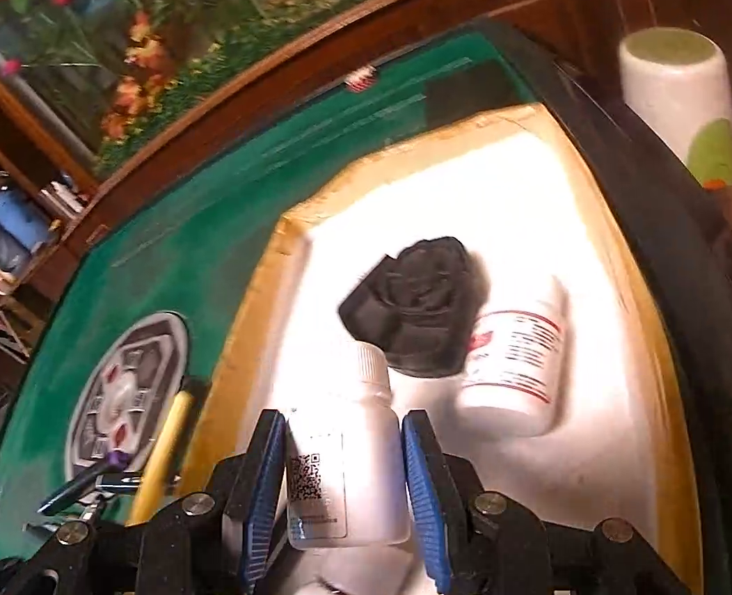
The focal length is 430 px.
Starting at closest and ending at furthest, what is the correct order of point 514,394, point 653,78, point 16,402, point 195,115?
1. point 514,394
2. point 16,402
3. point 653,78
4. point 195,115

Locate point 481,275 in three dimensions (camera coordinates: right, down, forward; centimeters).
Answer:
(5.2, -1.0, 18.9)

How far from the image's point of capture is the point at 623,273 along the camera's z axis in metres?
0.133

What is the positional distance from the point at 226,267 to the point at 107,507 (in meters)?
0.225

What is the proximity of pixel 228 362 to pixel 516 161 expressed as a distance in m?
0.187

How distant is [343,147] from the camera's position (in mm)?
388

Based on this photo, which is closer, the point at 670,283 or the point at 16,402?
the point at 670,283

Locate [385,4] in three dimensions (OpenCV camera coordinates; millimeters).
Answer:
(61, -763, 925)

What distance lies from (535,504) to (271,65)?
121.5cm

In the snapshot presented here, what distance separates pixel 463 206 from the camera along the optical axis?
218mm

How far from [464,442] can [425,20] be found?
1.137m

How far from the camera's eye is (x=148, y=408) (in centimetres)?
29.0

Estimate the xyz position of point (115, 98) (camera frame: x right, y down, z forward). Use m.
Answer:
(-0.842, -0.688, 1.158)

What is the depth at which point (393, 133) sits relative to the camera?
35.7cm

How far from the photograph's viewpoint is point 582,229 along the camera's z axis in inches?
6.81

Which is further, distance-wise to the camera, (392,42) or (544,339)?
(392,42)

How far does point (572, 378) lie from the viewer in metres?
0.147

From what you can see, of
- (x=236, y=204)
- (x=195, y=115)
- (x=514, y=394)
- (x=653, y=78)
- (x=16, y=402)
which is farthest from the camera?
(x=195, y=115)

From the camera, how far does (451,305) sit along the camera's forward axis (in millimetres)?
176

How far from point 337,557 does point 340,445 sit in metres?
0.056

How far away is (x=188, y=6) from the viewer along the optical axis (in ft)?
3.183

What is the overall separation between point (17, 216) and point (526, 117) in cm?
198.8
